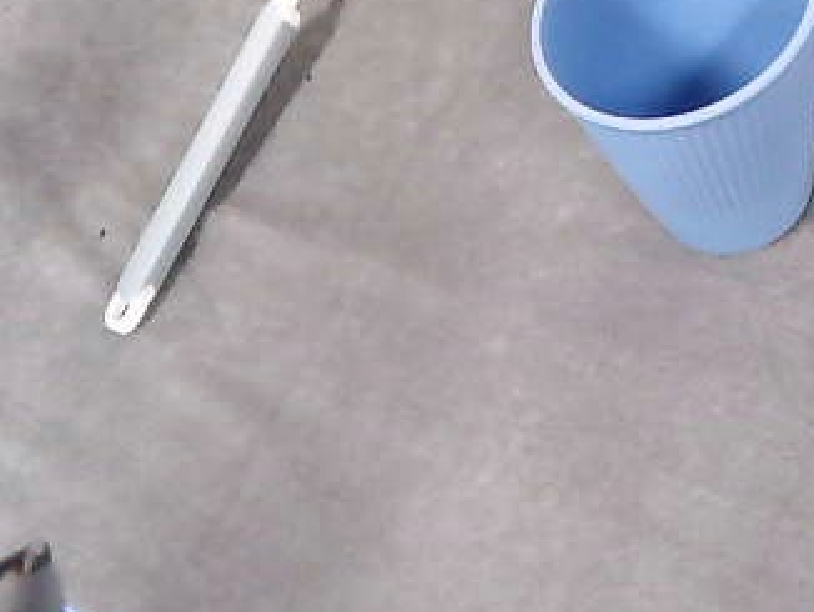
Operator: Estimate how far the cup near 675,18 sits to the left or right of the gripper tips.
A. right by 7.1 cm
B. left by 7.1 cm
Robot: A.
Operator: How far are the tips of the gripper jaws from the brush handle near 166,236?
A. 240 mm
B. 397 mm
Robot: B.
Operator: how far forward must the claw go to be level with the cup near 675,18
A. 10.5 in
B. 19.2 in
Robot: A.
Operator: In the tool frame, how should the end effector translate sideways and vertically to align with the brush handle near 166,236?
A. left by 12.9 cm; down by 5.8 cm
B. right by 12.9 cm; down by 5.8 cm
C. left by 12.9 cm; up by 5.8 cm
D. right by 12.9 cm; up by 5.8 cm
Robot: A.
